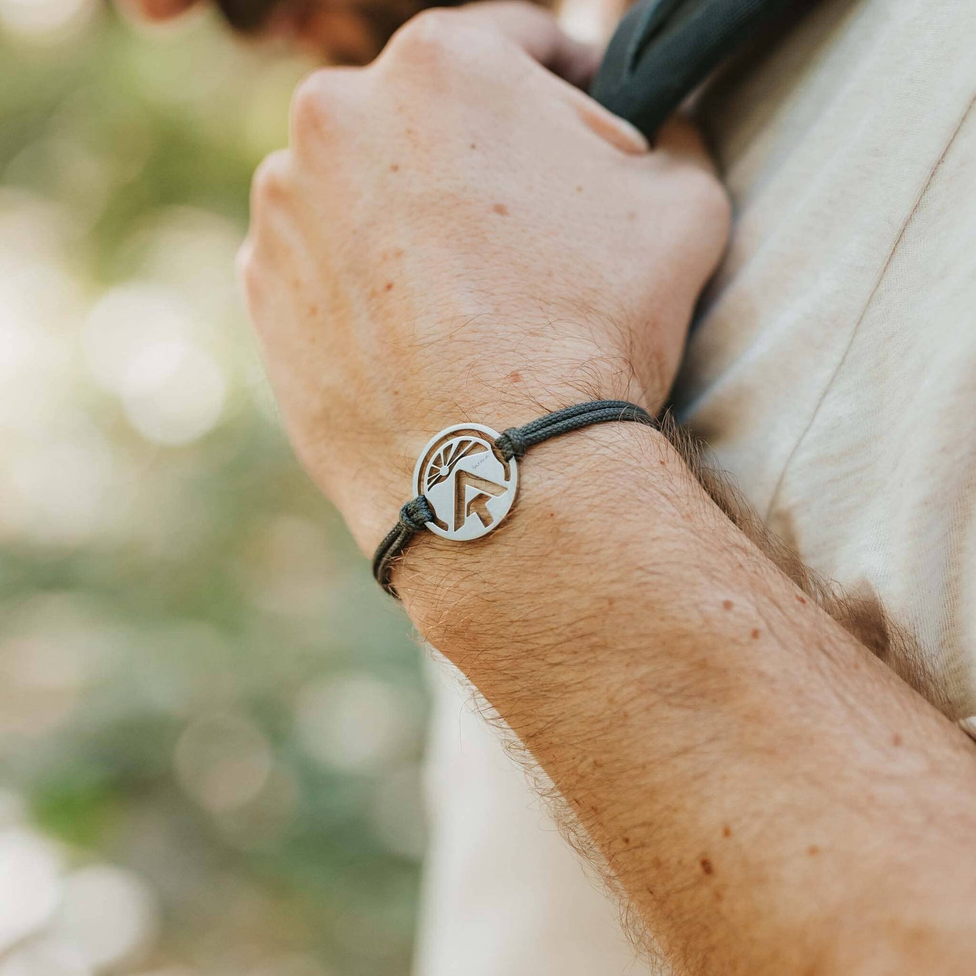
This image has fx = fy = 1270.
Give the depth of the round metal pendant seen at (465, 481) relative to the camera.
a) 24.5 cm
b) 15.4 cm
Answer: a
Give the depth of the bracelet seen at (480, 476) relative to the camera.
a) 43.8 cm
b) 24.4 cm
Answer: b
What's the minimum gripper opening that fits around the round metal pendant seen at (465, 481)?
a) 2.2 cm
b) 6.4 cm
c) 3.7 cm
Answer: a
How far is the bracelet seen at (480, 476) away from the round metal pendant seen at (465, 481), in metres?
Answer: 0.003 m
